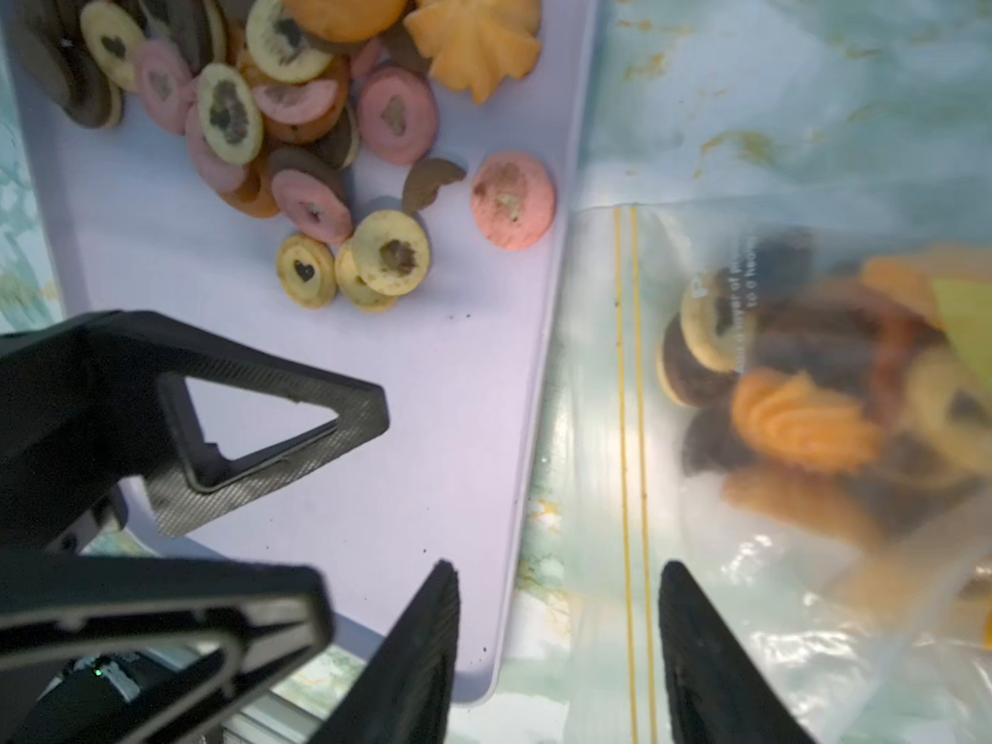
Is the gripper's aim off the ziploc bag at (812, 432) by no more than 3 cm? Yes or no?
no
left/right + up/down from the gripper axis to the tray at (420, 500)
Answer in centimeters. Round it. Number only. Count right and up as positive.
(-6, -8)
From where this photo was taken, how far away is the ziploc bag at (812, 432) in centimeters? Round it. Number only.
13
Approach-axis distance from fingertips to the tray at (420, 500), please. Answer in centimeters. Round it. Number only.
10
